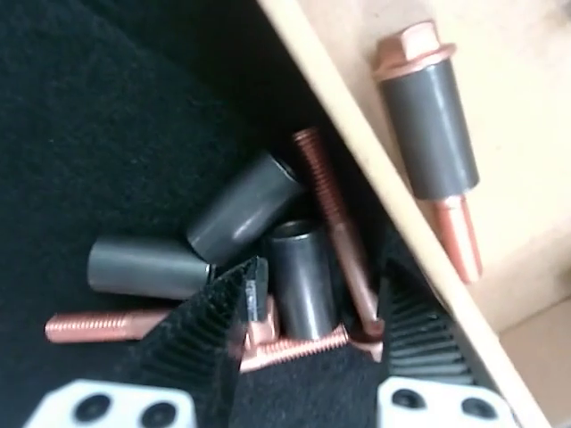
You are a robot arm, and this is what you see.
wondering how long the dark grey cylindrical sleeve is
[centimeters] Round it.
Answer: 4
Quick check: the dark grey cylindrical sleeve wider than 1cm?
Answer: yes
